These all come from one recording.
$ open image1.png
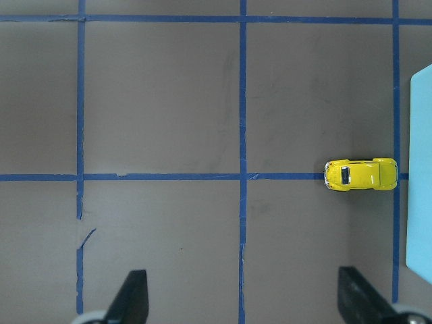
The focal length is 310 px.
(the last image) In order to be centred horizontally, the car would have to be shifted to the left.
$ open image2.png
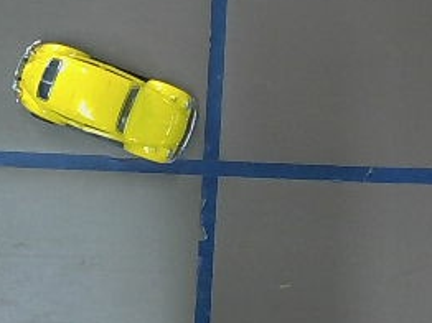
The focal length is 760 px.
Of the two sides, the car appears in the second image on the left.
